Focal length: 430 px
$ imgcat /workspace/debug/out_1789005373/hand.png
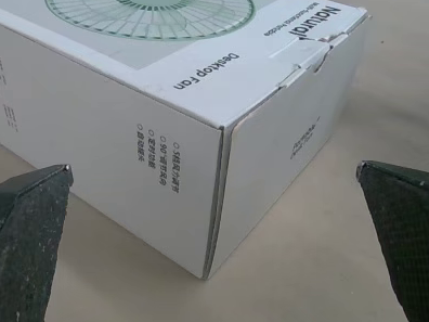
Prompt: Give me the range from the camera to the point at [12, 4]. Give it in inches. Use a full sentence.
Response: The distance between the lens and the point at [12, 4] is 7.7 inches.

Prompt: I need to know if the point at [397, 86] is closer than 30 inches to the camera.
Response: yes

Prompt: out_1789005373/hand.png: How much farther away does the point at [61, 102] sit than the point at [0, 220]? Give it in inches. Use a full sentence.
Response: How much farther the point at [61, 102] is than the point at [0, 220] from the camera: 4.7 inches.

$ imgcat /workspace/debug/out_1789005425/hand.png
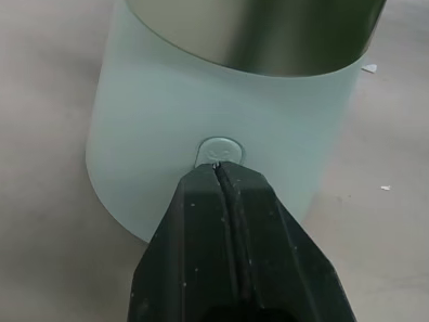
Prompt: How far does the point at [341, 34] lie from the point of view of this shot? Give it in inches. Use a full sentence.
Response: The camera sees the point at [341, 34] at a depth of 3.3 inches.

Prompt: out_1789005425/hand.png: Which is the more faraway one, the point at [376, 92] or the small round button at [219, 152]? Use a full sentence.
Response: From the camera's viewpoint, the farther of the point at [376, 92] and the small round button at [219, 152] is the point at [376, 92].

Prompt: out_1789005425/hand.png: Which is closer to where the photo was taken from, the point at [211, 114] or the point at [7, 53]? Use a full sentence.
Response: When the point at [211, 114] and the point at [7, 53] are compared by distance to the camera, the closer is the point at [211, 114].

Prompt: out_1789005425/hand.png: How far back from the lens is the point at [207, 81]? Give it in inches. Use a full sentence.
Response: From where the picture was taken, the point at [207, 81] is about 3.5 inches away.

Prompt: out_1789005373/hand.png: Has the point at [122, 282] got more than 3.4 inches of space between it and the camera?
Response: yes

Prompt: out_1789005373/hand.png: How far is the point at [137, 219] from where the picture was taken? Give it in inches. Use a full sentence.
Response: Seen from the camera, the point at [137, 219] lies at a depth of 7.6 inches.

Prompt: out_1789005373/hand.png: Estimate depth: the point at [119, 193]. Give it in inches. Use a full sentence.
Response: From the look of it, the point at [119, 193] is 7.5 inches from the camera.

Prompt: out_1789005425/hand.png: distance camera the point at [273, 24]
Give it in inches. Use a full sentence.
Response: The point at [273, 24] has a depth from the camera of 3.1 inches.

